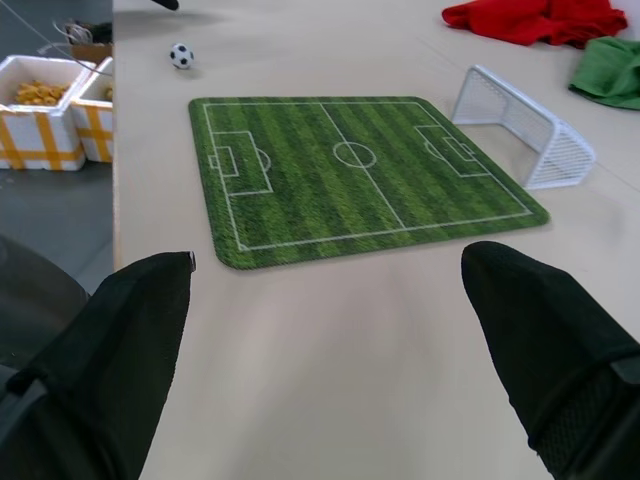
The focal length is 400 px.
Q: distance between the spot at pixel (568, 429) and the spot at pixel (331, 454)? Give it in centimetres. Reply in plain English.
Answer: My estimate is 10.2 cm.
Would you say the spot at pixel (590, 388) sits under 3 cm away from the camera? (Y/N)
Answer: N
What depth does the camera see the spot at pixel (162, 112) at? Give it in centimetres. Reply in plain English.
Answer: Maybe 31.7 cm.
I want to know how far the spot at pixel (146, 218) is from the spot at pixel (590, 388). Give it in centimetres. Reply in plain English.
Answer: My estimate is 22.0 cm.
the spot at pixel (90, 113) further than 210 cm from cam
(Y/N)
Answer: N
